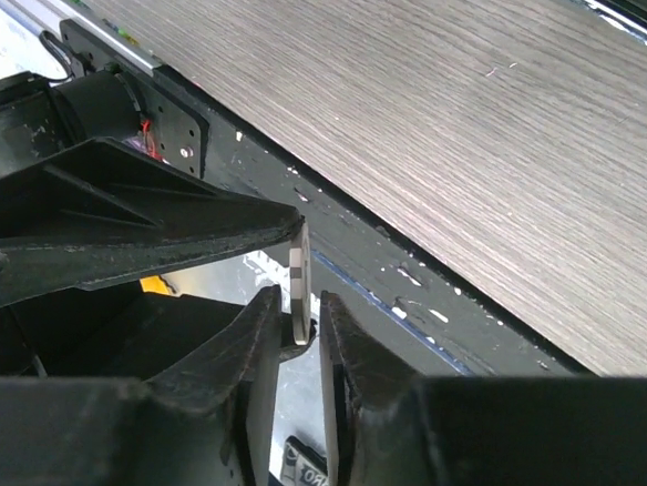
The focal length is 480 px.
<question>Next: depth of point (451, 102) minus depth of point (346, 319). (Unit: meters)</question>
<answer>0.129 m</answer>
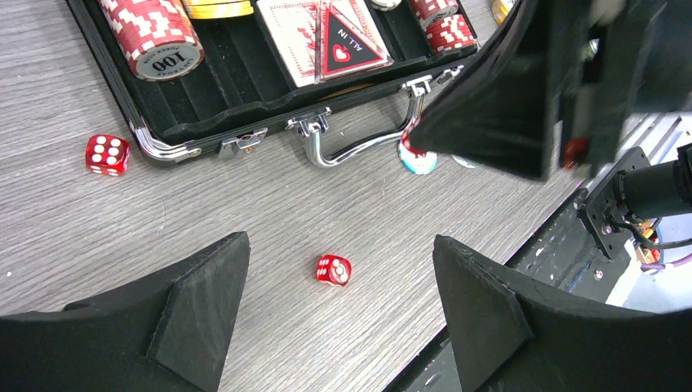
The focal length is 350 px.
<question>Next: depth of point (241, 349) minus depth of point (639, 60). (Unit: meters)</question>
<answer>0.095 m</answer>
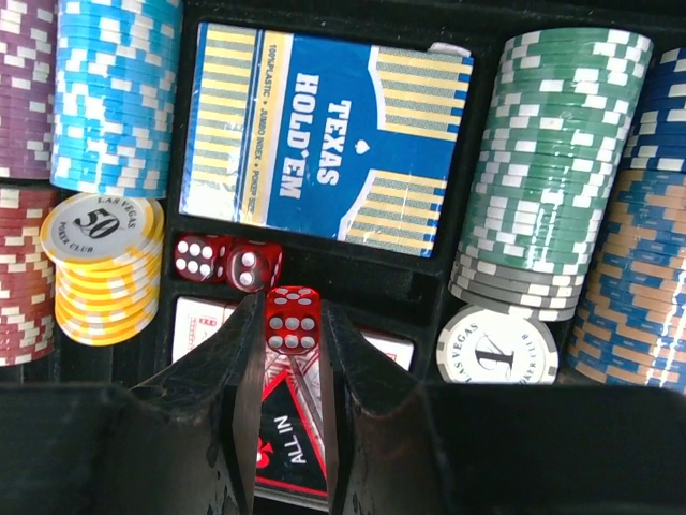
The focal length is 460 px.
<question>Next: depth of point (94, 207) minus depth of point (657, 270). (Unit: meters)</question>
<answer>0.022 m</answer>
